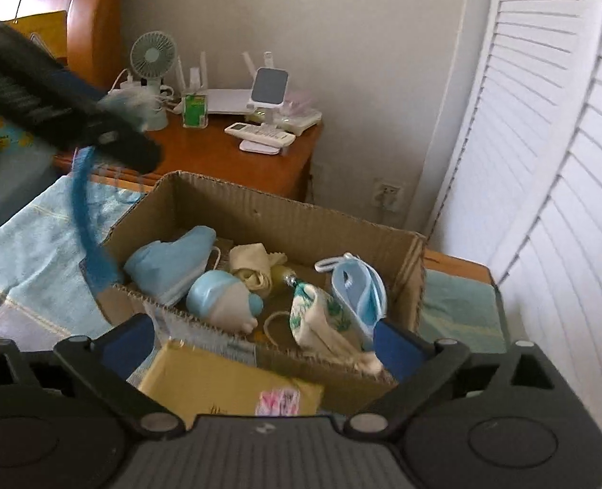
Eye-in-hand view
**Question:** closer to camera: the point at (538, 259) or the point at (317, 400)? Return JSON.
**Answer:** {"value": "point at (317, 400)"}

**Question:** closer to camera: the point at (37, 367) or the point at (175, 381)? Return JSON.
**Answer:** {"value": "point at (37, 367)"}

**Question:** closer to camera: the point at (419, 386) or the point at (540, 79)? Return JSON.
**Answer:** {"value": "point at (419, 386)"}

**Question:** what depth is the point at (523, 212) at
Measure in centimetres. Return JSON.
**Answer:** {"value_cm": 33.0}

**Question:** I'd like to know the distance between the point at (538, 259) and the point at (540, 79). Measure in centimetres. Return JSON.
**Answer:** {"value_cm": 26.8}

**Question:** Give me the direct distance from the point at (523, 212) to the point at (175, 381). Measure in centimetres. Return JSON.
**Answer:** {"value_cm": 36.3}

